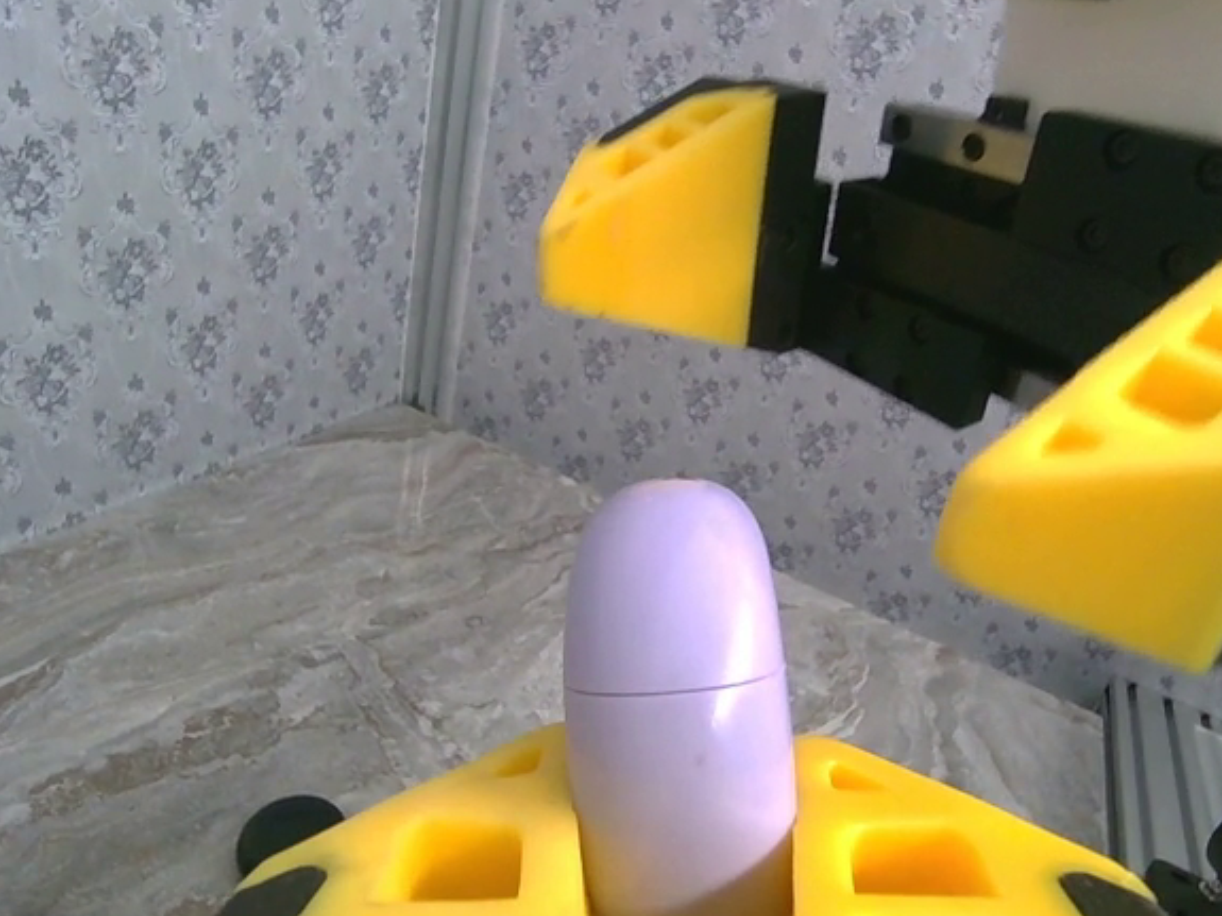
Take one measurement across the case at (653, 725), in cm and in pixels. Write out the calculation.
Real span ≈ 1.9 cm
Edges: (567, 732), (789, 716)
Span in the image = √((789 − 567)² + (732 − 716)²) = 223 px
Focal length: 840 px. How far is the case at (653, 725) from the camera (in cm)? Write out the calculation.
Depth = focal length × real span ÷ span in the image = 840 × 1.9 ÷ 223 = 7.2 cm
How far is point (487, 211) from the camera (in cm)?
82.3
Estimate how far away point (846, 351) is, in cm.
20.6
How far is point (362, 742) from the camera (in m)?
0.470
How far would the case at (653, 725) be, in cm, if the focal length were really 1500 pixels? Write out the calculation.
Depth = focal length × real span ÷ span in the image = 1500 × 1.9 ÷ 223 = 12.8 cm
